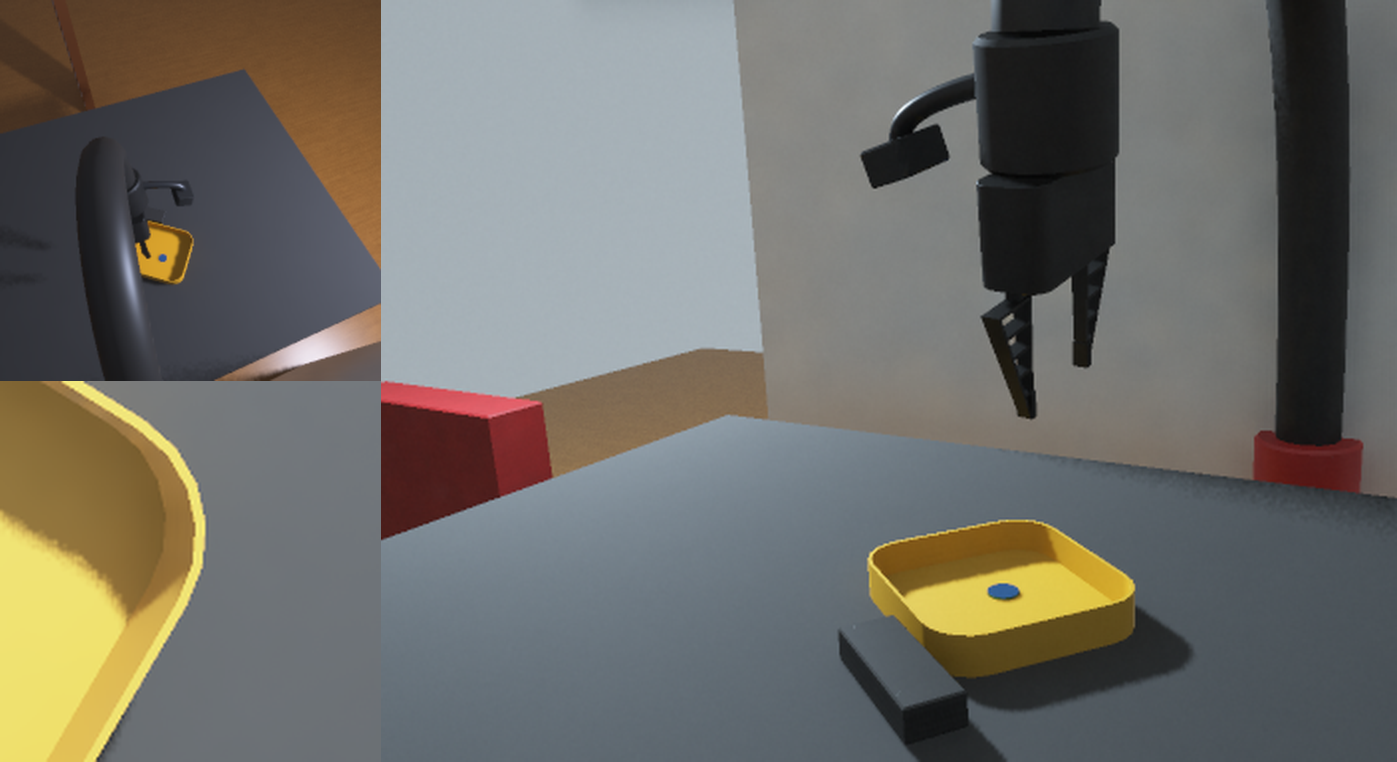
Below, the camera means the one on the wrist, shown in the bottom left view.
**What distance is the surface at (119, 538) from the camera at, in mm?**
It's 277 millimetres away.

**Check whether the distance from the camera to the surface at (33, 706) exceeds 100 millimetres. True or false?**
True.

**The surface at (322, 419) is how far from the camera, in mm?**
I'd estimate 292 millimetres.

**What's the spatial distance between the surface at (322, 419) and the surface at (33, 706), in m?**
approx 0.098 metres

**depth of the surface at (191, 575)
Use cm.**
That's 26.1 centimetres.

